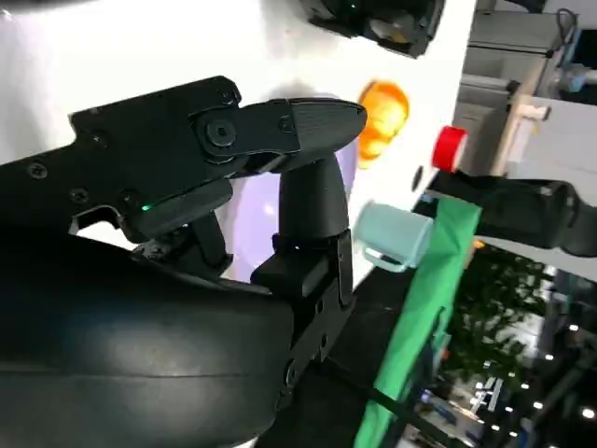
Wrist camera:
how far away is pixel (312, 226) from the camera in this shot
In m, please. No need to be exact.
About 0.12 m from the camera.
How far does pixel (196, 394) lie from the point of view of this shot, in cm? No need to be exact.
Roughly 6 cm from the viewpoint.
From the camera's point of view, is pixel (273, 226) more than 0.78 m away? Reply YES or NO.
NO
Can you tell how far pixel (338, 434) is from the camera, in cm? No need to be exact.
Approximately 78 cm.
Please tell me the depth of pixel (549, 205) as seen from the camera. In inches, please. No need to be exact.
53 in.
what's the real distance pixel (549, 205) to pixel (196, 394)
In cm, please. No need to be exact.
Just about 160 cm.
